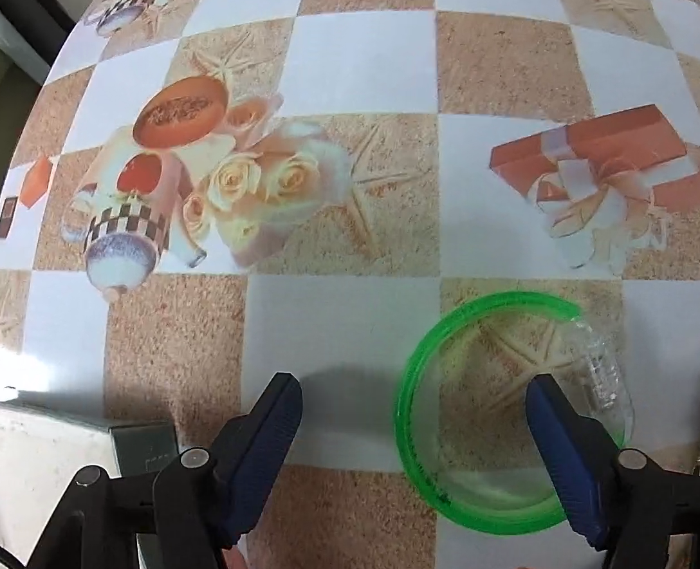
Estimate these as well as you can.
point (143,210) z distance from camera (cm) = 15.0
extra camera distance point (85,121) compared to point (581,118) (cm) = 4.1
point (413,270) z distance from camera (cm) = 12.8
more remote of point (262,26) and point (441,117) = point (262,26)
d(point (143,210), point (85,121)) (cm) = 8.5
